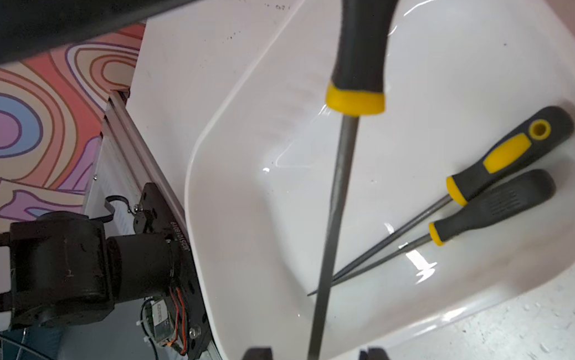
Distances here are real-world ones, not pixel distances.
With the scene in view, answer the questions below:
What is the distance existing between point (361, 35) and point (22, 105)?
0.640m

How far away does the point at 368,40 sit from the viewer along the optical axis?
73mm

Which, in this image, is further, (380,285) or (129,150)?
(129,150)

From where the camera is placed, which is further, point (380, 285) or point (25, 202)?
point (25, 202)

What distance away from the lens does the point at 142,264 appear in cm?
39.3

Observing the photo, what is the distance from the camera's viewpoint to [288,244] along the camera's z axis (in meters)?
0.298

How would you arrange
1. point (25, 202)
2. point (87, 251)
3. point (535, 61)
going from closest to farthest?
point (535, 61) → point (87, 251) → point (25, 202)

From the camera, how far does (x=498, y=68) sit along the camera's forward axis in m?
0.180

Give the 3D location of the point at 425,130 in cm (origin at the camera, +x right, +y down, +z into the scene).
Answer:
(8.2, -2.8, 21.2)

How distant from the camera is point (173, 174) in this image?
0.455m

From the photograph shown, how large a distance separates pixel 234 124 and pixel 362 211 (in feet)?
0.349

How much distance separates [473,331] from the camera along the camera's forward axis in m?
0.193

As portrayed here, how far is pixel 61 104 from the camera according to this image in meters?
0.597

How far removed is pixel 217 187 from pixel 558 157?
0.733ft

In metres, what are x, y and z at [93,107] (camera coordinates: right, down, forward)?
(-0.306, -0.111, 0.623)

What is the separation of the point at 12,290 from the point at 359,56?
0.352 m

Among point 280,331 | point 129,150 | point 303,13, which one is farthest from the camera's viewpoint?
point 129,150

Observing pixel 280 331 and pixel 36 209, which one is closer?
pixel 280 331

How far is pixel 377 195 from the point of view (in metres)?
0.237

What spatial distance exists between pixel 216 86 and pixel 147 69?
0.601 feet

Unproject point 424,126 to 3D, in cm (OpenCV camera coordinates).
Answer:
(8.2, -3.0, 21.3)

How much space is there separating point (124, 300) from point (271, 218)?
7.39 inches

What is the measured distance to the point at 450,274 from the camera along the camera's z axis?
0.201m
